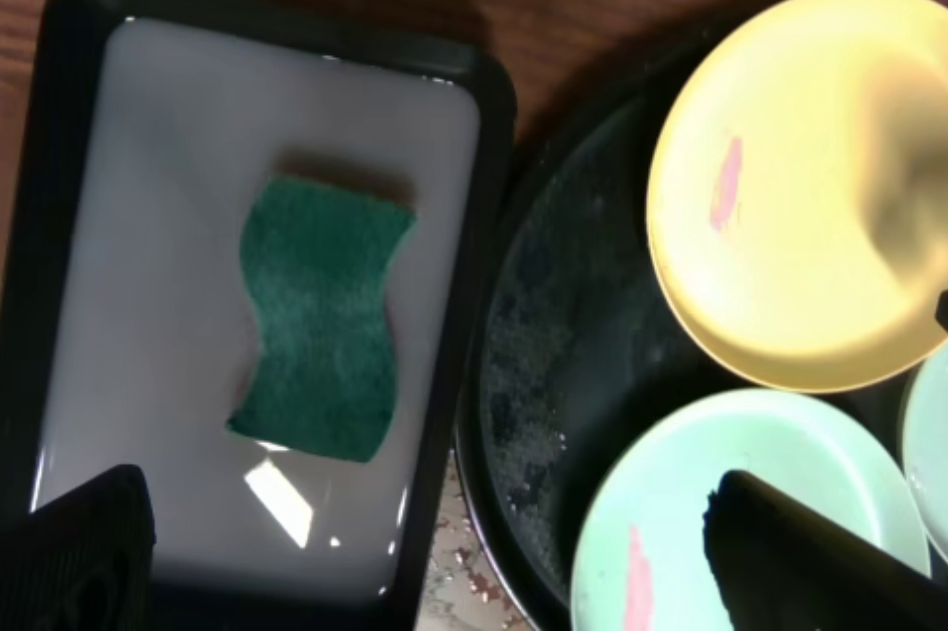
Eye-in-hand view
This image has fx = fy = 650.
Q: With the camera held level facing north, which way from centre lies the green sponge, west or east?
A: west
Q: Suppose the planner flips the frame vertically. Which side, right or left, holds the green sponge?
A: left
